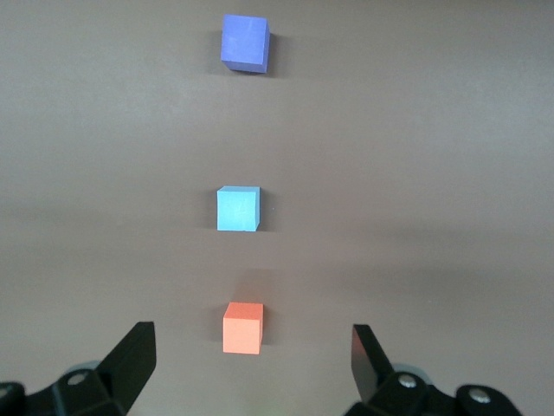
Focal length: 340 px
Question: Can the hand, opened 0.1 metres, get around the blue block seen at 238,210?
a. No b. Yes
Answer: b.

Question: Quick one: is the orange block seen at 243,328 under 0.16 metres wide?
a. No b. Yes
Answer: b.

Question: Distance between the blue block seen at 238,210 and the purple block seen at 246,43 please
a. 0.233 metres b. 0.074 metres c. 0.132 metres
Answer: a.

